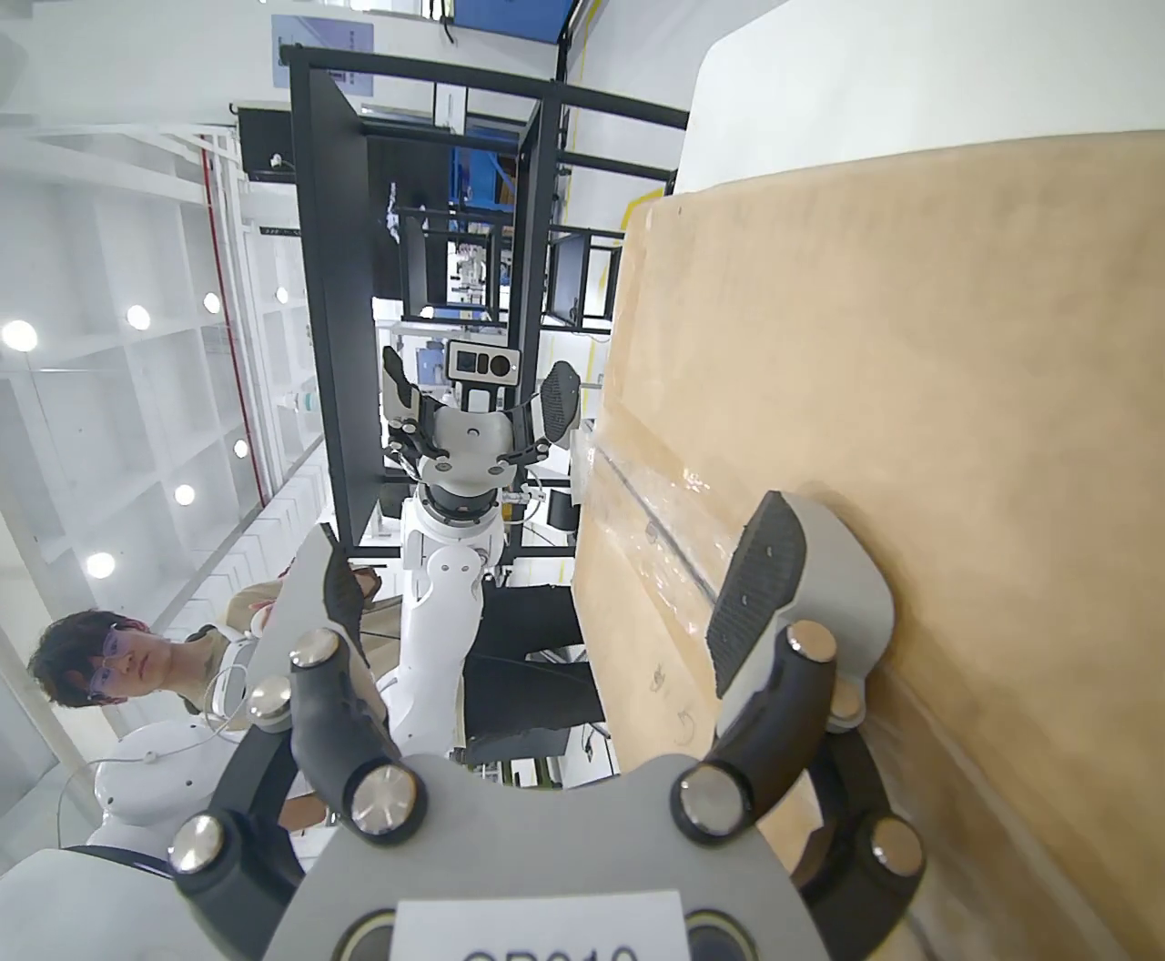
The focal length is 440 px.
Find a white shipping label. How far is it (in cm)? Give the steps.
Position in the image: (601, 925)
Endpoints: (394, 925), (684, 925)
Apparent size = 684 − 394 = 290 px
Actual size ≈ 3.1 cm
Distance = focal length × actual size / apparent size = 440 × 3.1 / 290 = 4.7 cm
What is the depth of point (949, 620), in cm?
6.8
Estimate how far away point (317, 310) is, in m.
0.641
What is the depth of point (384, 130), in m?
0.765
